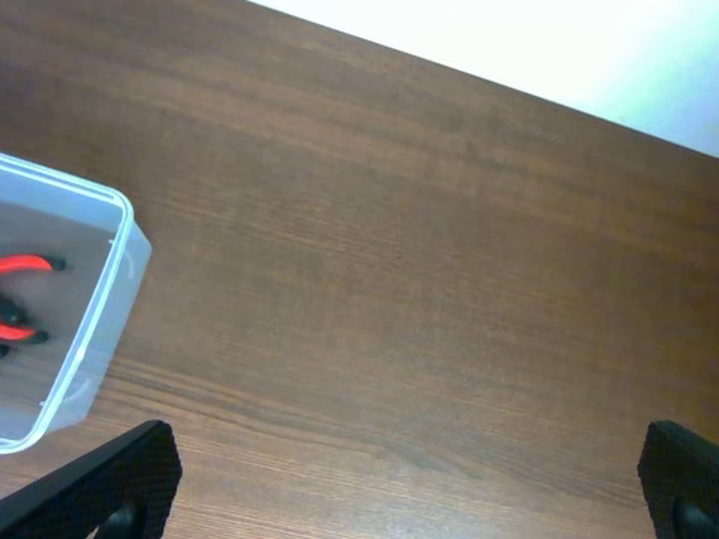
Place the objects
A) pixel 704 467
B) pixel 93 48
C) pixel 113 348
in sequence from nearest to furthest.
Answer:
pixel 704 467
pixel 113 348
pixel 93 48

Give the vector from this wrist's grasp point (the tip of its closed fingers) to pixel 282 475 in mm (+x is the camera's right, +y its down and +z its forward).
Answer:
(-74, 144, 333)

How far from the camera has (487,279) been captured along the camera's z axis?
494mm

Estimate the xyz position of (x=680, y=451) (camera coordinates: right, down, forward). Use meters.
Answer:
(0.054, 0.031, 0.077)

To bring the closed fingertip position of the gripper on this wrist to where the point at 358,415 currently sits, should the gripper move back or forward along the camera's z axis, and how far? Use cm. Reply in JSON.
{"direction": "forward", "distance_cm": 35.2}

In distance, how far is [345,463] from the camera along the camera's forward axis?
43.6 centimetres

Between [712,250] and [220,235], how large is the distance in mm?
553

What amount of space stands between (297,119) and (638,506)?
522mm

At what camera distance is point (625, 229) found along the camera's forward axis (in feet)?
1.738

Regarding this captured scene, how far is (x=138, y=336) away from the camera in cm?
44.1

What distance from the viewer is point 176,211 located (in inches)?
18.54

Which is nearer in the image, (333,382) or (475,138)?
(333,382)

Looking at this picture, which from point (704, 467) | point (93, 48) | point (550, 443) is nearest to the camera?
point (704, 467)

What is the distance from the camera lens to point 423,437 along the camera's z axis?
1.473ft

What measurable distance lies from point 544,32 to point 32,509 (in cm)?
53.4

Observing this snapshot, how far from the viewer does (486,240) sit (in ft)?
1.652

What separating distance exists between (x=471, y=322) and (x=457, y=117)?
23.0cm

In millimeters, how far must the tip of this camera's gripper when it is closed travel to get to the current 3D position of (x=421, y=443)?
378

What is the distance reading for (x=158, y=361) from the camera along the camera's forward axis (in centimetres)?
43.8

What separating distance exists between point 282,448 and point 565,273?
335 millimetres

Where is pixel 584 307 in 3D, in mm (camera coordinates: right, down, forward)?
(242, 41, 500)

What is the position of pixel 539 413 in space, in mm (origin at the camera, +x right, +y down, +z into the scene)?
(179, 143, 467)

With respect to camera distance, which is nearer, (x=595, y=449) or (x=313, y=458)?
(x=313, y=458)

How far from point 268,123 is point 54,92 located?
198 millimetres

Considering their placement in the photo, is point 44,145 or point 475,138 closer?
point 44,145

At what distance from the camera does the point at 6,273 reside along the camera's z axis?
0.438m

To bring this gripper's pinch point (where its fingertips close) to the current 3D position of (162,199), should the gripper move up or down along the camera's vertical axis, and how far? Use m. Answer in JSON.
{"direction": "up", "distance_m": 0.100}
